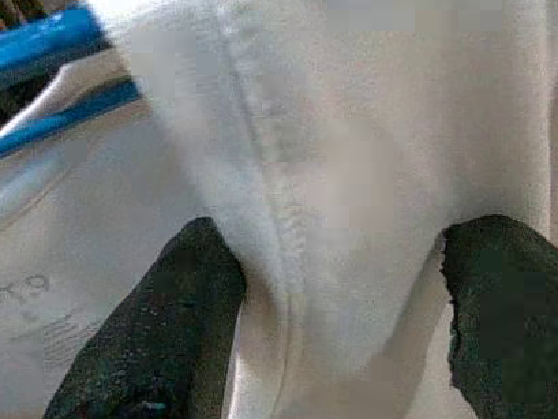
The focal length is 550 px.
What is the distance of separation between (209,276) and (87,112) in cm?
5.5

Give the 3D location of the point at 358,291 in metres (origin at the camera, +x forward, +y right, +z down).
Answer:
(0.087, 0.013, 0.013)

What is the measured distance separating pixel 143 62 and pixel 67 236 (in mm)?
63

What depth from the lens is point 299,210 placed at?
0.073 m

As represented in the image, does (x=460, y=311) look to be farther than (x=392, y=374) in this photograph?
No

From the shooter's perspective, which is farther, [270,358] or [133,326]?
[270,358]

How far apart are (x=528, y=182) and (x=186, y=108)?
0.182 feet

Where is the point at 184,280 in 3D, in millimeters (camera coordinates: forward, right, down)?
(72, -12, 9)

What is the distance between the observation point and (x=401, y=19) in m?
0.065

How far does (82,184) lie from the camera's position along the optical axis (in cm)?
10.7

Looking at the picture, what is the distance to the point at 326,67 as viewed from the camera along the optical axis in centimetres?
6.4

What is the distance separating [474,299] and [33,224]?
0.275ft

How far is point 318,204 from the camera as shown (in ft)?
0.241

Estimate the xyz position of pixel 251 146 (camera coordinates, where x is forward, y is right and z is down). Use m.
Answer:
(0.066, -0.003, -0.008)

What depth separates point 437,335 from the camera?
4.02 inches

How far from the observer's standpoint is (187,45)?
6.0cm

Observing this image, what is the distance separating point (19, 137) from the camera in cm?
9.2

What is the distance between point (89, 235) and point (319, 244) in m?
0.057

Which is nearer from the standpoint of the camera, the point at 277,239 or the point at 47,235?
the point at 277,239

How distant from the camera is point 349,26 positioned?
63 millimetres
